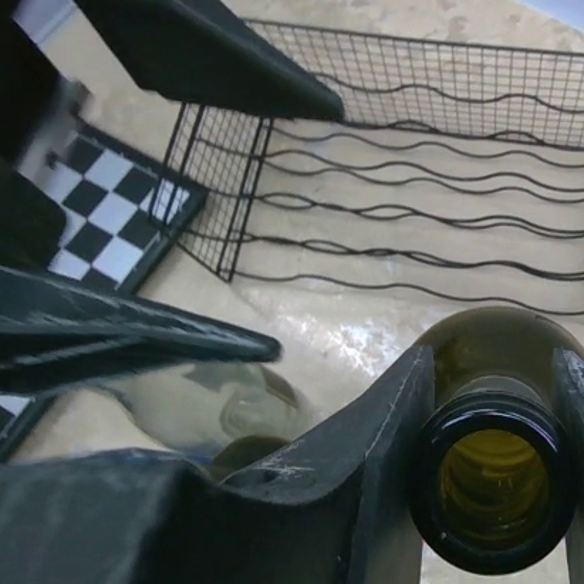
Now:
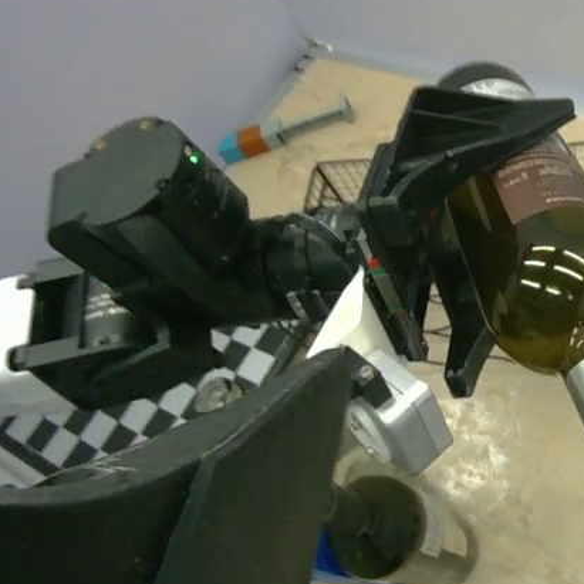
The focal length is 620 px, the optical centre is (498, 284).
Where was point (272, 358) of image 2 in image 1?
[141, 251]
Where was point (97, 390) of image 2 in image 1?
moved
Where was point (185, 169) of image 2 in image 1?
moved
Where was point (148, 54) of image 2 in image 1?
out of view
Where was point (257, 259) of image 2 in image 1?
moved
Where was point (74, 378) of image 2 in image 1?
moved
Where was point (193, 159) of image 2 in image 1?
moved
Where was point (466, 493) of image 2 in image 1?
hidden
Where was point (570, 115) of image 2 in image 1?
moved
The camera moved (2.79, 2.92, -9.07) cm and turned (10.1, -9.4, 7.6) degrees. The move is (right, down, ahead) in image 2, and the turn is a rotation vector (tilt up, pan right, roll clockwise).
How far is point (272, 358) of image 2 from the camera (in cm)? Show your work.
Match in image 1: (141, 251)
Lens distortion: small
With the camera's turn undone = (141, 251) rotated by (-10.1, 9.4, -7.6) degrees = (268, 397)
Parallax in y = 397 - 358 = 39 px
Pixels from centre = 397 - 284 = 113 px
Depth = (focal length × move down - pixels from centre × move ahead) / parallax = (620 × 2.92 - 113 × (-9.07)) / 39 = (1810.4 - (-1024.91)) / 39 = 2835.31 / 39 = 72.7 cm
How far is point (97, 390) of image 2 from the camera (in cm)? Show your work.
Match in image 1: it moved, so can't triangulate
Depth by eye ≈ 30.8 cm
